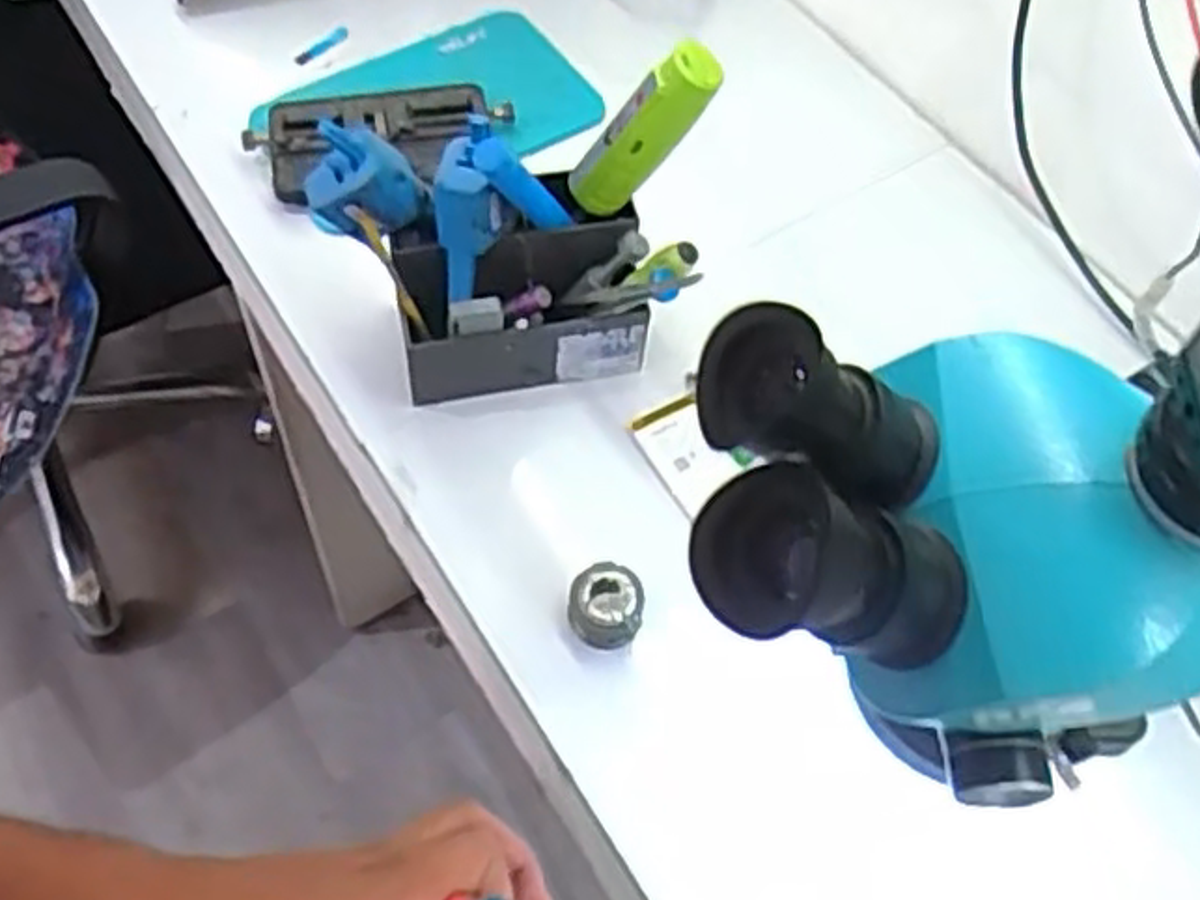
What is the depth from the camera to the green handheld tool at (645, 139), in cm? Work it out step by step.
Opposite edges: (709, 50), (582, 210)
Actual size across the line of sight ≈ 11.1 cm
Apparent size = √((709 - 582)² + (210 - 50)²) = 204 px
Focal length ≈ 1170 px
Distance = focal length × actual size / apparent size = 1170 × 11.1 / 204 = 63.7 cm
